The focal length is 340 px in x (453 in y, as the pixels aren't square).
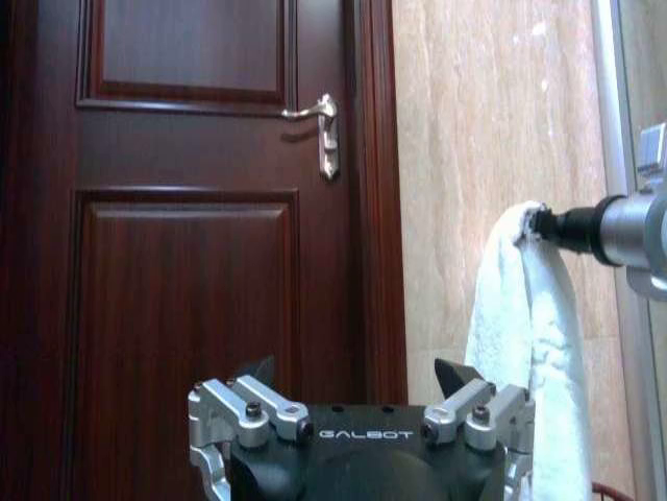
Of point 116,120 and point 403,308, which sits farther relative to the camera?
point 116,120

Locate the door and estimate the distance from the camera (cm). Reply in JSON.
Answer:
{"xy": [187, 261], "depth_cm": 68.9}

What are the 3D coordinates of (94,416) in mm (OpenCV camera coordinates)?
(-466, 231, 634)

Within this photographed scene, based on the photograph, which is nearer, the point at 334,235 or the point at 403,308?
the point at 403,308

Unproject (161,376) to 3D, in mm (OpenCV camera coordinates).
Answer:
(-353, 180, 661)

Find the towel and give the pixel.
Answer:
(526, 344)

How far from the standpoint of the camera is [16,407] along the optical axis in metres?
0.610

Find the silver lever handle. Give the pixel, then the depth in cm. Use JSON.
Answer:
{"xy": [326, 106], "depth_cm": 76.2}

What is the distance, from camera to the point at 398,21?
28.23 inches

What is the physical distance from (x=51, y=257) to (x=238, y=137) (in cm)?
39.6

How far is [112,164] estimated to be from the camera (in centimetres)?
68.0

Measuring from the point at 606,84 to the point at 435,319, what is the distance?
0.580 metres

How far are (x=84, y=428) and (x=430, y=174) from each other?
76.2cm

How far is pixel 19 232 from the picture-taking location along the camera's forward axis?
2.087 feet

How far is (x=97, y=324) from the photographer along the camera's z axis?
0.648m

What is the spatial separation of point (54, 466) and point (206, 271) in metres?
0.373

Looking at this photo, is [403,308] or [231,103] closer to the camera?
[403,308]

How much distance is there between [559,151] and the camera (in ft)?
2.453

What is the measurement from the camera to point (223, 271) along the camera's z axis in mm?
699

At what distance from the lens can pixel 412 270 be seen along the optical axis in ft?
2.173
